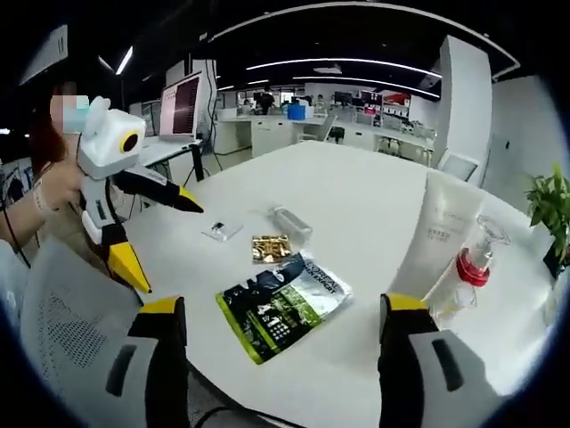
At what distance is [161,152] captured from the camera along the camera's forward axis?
0.472 metres

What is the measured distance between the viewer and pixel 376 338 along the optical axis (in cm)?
16.6

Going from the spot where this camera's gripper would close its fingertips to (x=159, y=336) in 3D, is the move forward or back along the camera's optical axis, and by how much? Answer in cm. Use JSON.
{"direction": "back", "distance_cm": 7.0}

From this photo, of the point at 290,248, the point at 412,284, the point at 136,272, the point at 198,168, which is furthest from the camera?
the point at 198,168

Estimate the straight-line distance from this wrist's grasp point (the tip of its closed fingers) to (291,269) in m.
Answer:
0.142

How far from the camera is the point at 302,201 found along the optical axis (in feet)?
1.481

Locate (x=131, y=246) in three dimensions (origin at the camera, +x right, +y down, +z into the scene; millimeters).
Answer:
(-134, 29, 124)

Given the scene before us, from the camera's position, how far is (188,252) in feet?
0.978

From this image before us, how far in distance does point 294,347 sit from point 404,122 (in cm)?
514.9

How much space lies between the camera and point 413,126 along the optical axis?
133.59 inches

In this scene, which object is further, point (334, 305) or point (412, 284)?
point (334, 305)

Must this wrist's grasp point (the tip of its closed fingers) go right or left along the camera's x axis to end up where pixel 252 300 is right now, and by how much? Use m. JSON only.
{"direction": "left", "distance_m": 0.050}

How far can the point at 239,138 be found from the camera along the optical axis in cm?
351.6

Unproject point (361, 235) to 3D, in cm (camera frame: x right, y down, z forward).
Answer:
(14.8, 4.1, 33.3)

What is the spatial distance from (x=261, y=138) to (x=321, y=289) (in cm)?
292.1

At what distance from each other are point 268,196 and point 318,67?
547.3 cm

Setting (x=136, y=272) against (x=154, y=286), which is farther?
(x=154, y=286)

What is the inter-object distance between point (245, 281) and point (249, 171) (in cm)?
45.9

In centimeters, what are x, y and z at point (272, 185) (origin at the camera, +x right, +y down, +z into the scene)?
(-2.8, -8.3, 53.3)

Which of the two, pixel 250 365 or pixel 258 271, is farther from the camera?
pixel 258 271

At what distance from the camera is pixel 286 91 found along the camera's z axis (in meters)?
4.618

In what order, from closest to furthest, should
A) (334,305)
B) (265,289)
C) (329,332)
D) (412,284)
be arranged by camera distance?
(412,284), (329,332), (334,305), (265,289)

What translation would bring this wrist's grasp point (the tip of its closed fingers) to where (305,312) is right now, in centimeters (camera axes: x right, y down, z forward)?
(1.7, 6.4, 7.7)

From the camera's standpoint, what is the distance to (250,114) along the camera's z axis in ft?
11.982

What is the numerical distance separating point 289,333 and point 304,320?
24 millimetres

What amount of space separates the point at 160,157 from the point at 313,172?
0.489 meters

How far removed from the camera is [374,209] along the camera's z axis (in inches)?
16.23
